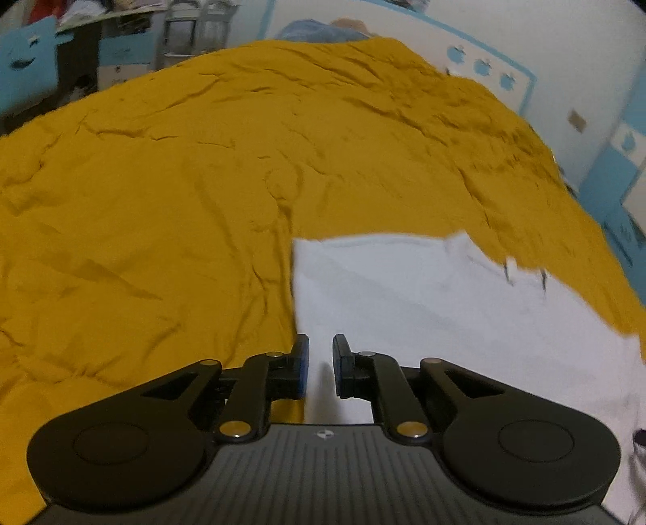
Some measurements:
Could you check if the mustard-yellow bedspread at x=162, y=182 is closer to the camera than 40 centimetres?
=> Yes
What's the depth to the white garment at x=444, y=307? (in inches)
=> 10.1 inches
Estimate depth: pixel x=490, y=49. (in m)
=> 1.131 metres
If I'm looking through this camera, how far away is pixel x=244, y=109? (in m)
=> 0.489 metres
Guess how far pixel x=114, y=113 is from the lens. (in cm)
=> 36.1 centimetres
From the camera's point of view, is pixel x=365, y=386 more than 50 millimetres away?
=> Yes
